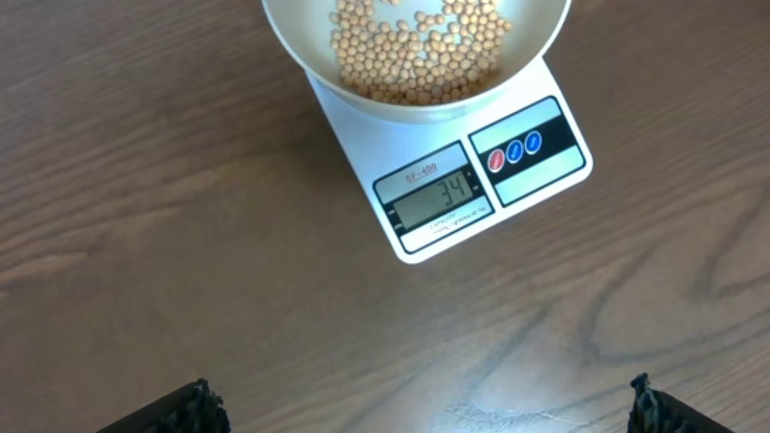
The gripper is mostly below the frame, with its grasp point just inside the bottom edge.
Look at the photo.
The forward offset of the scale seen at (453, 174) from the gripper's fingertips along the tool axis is 235 mm.
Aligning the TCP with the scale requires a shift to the right.
